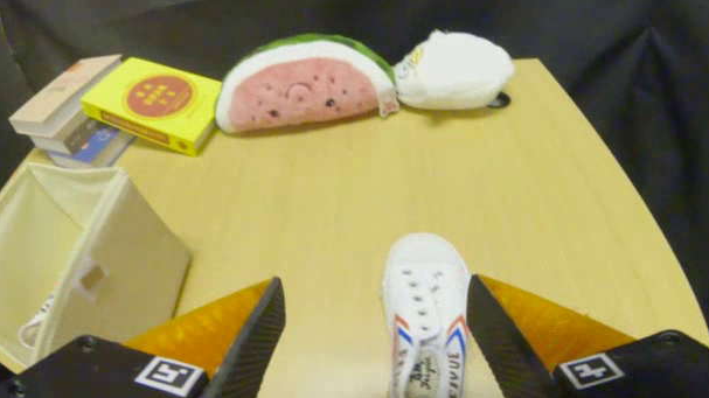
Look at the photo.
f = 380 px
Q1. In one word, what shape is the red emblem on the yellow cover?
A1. Circle

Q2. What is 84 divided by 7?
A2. 84 divided by 7 is 12.

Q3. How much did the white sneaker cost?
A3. The photo can't tell me what the sneaker cost.

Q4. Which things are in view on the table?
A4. Books, watermelon plush, white plush, fabric bin, sneaker

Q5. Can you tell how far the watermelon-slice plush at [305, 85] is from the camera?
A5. Approximately 54.1cm

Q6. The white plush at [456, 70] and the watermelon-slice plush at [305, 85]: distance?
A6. Approximately 22.8cm

